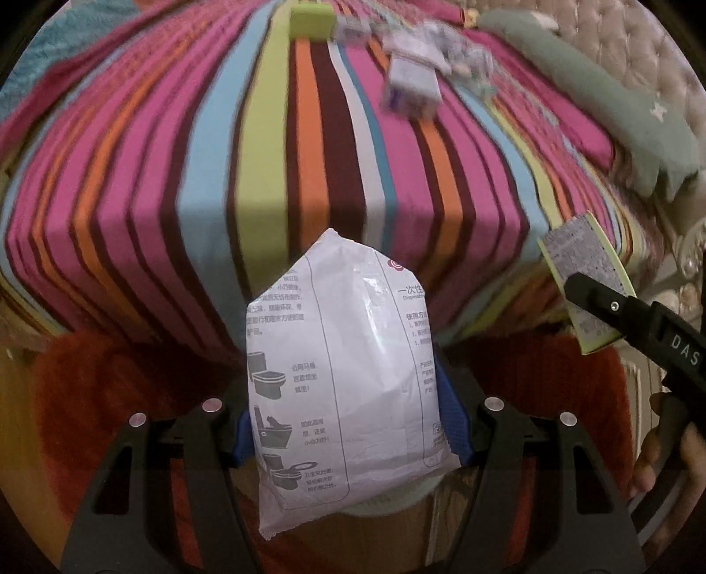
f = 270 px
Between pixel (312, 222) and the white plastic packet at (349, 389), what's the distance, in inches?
I'd say 4.3 inches.

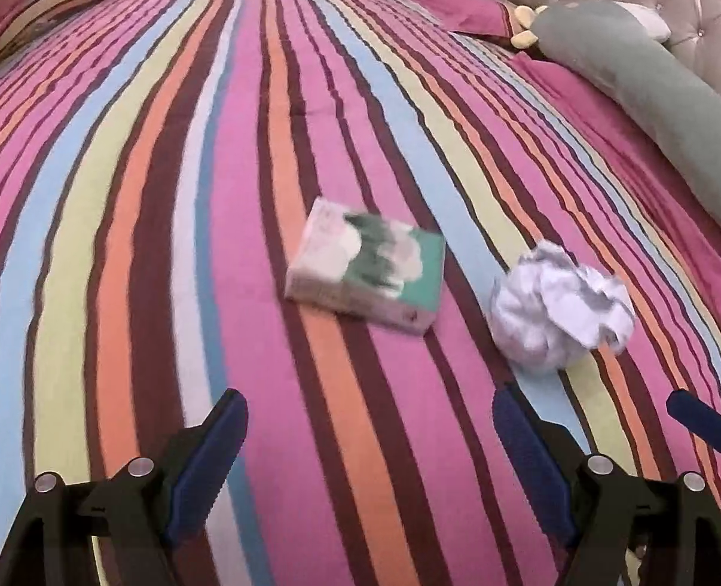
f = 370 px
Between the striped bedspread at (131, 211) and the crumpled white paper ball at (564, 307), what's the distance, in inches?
I'd say 9.0 inches.

